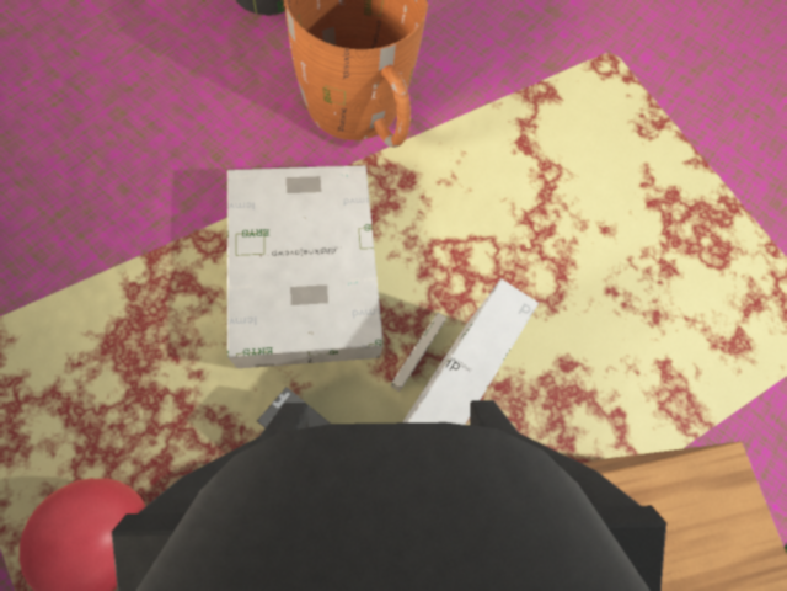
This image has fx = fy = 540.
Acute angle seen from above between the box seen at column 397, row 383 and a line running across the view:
57 degrees
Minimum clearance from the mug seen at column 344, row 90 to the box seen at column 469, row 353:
14 cm
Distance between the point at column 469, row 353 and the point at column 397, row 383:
8 cm
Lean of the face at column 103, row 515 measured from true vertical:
51 degrees
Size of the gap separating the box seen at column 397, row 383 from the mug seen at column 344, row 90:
13 cm
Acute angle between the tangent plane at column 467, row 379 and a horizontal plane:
0 degrees
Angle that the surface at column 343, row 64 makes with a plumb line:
0 degrees
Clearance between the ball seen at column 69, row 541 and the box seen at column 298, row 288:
10 cm
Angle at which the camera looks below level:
69 degrees
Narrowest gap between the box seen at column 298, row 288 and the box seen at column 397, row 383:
2 cm
